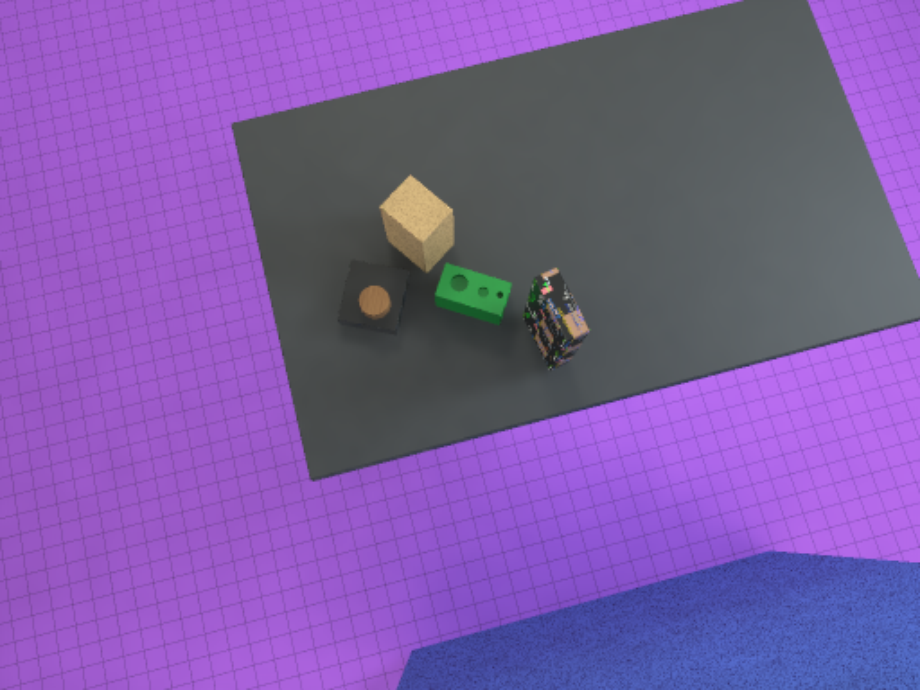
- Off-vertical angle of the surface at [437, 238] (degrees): 1°
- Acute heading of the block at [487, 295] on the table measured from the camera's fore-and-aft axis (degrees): 72°
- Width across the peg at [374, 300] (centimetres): 3.8 cm
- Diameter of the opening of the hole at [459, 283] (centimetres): 2.2 cm
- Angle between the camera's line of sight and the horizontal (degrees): 78°
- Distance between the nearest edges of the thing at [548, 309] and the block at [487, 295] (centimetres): 2.5 cm
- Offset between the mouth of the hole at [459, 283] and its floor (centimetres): 0.9 cm
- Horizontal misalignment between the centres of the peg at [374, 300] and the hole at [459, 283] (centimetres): 10.8 cm
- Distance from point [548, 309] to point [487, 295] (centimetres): 14.1 cm
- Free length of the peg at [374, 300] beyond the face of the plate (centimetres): 1.9 cm
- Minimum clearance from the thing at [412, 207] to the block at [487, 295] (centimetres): 2.0 cm
